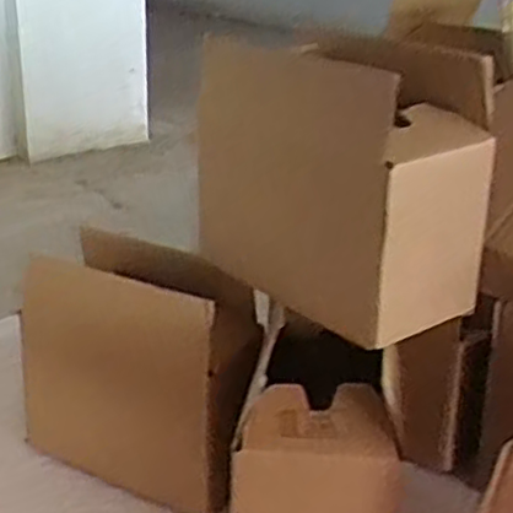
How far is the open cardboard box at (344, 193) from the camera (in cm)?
56.2
